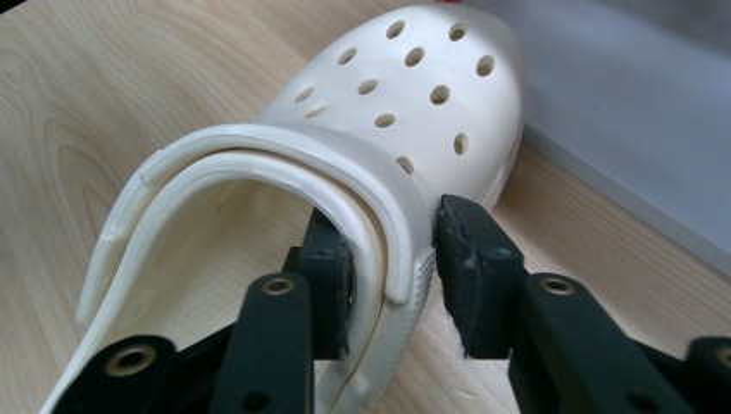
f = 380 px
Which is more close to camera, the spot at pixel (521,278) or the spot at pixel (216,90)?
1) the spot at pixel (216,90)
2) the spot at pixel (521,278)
2) the spot at pixel (521,278)

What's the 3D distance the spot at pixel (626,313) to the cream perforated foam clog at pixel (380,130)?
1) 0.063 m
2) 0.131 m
2) 0.131 m

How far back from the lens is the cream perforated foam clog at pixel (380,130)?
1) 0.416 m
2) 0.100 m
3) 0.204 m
2) 0.100 m

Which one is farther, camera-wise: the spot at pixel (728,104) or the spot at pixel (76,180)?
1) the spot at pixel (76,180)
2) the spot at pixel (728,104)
1) the spot at pixel (76,180)

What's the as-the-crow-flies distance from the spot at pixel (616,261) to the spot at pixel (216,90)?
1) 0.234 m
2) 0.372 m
1) 0.234 m

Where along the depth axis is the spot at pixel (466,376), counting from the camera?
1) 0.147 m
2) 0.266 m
1) 0.147 m

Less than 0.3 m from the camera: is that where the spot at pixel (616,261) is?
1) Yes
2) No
1) Yes

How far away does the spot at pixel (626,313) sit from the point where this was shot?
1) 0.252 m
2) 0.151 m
2) 0.151 m

